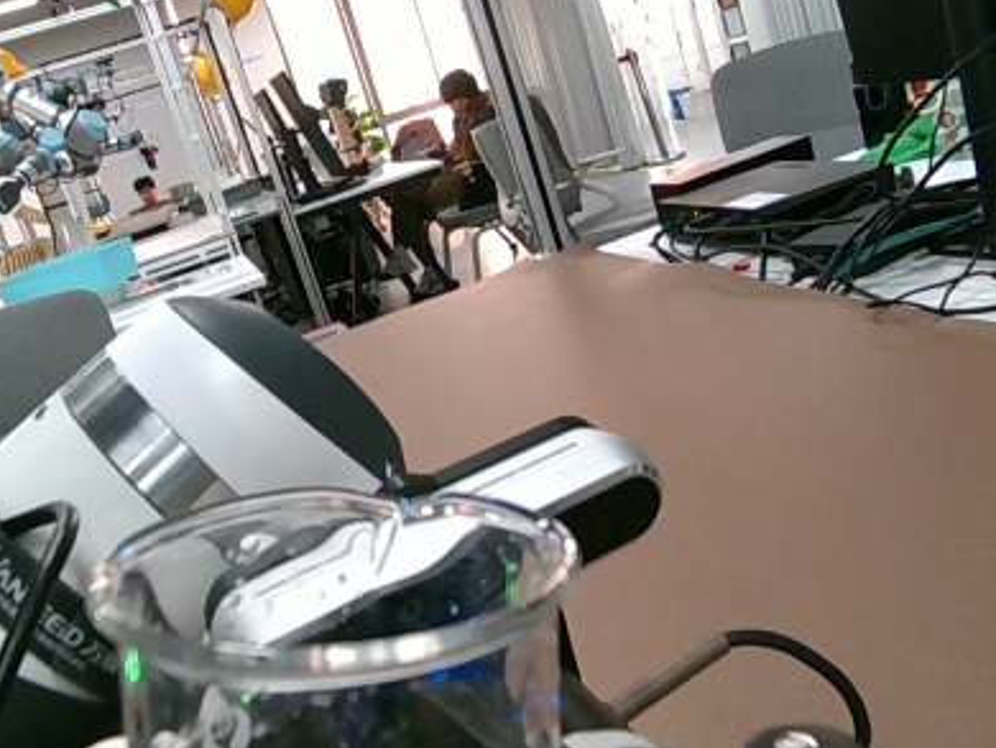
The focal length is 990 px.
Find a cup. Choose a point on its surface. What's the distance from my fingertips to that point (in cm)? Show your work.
Where the fingertips would meet: pixel (385, 678), depth ≈ 16.4 cm
Cup: pixel (338, 657), depth ≈ 10.1 cm
Forward = object depth − fingertip depth = 10.1 − 16.4 = -6.3 cm
Right of the fingertips ≈ -0.1 cm
Down from the fingertips ≈ -2.5 cm
Distance = √(forward² + right² + down²) = √((-6.3)² + (-0.1)² + (-2.5)²) = 6.8 cm
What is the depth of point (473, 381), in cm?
94.7
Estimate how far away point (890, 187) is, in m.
1.085
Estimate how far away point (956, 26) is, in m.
0.834
